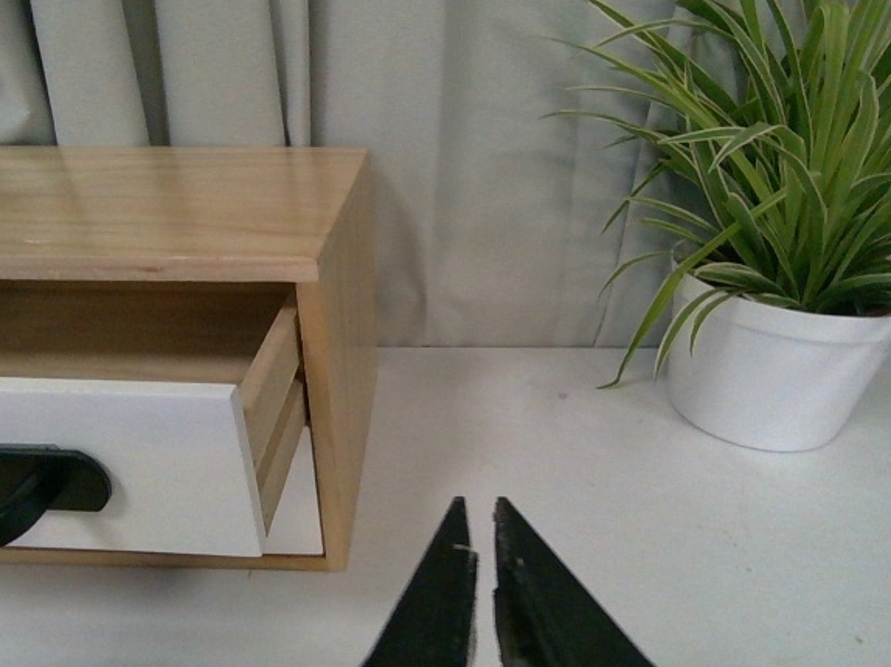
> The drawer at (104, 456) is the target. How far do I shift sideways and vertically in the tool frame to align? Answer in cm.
Left 12.1 cm, then down 6.9 cm.
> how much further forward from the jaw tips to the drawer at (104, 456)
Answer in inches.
4.0 in.
